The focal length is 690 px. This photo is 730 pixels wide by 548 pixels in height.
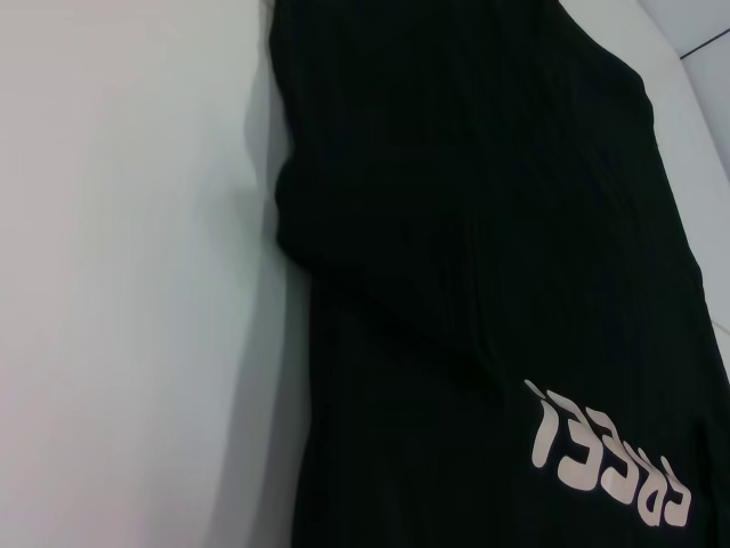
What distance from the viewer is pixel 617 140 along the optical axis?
0.625m

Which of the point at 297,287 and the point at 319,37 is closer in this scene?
the point at 297,287

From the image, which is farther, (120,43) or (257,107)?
(257,107)

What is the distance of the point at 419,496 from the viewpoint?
250 millimetres

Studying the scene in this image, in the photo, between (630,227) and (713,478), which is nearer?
(713,478)

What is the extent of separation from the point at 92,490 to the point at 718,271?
72.7 cm

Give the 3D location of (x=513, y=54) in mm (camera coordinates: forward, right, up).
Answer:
(519, 116, 166)

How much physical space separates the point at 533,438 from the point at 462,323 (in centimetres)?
10.9

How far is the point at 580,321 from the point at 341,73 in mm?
214

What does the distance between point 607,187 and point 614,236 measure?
51 mm

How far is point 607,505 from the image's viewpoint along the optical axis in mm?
361

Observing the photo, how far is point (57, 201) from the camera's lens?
0.201 meters

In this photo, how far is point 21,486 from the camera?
16.4cm

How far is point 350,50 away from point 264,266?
15.2 cm

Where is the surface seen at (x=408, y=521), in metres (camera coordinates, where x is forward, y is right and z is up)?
(0.241, 0.018, -0.084)

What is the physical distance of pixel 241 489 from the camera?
0.208m

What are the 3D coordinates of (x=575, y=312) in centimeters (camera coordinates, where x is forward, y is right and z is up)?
(43.1, 13.5, -2.1)

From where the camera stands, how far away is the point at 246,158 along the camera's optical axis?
10.58 inches

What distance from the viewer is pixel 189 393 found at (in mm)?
208

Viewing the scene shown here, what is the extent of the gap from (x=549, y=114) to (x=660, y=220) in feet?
0.604

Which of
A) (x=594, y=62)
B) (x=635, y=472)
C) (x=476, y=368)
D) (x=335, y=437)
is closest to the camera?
(x=335, y=437)

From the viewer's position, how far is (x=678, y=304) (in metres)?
0.578

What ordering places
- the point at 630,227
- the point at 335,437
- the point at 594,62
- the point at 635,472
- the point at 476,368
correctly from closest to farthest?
1. the point at 335,437
2. the point at 476,368
3. the point at 635,472
4. the point at 630,227
5. the point at 594,62
